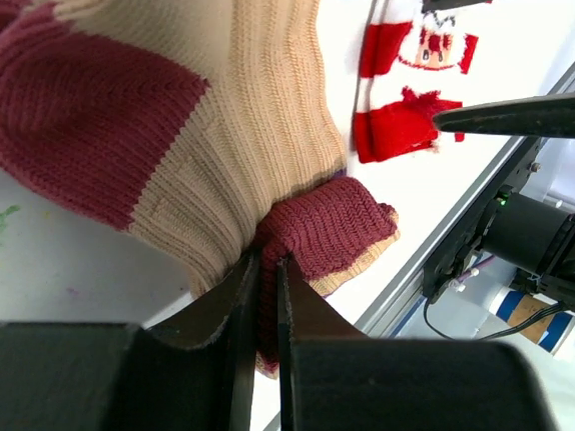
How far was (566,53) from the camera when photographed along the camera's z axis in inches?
14.41

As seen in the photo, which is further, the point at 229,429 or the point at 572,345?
the point at 572,345

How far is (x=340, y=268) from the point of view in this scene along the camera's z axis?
0.146m

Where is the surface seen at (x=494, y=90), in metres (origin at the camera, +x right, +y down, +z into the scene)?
(0.146, -0.088, 0.275)

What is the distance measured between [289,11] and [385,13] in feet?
0.198

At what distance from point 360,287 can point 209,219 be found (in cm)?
16.8

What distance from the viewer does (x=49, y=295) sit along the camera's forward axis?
10.6cm

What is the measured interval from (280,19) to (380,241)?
8.7 centimetres

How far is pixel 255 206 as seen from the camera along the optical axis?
12.7 cm

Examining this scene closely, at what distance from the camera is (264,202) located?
130mm

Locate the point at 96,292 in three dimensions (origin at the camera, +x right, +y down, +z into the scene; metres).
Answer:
(-0.057, 0.023, 0.116)

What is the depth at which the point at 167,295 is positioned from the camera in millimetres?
137

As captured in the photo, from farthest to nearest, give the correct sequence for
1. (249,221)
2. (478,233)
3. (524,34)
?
(478,233) → (524,34) → (249,221)

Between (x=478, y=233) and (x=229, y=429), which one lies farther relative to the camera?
(x=478, y=233)

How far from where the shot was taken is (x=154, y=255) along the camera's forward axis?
0.126 meters

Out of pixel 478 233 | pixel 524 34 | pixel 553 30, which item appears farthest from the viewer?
pixel 478 233

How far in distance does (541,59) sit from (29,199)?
1.238 feet

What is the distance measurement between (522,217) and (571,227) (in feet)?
0.123

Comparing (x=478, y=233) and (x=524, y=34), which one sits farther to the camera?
(x=478, y=233)

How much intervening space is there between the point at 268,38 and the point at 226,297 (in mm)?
69

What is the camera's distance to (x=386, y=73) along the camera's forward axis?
157mm

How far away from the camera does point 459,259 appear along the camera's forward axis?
0.353 metres

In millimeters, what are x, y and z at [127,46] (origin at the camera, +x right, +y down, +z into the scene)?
(-30, -32, 74)
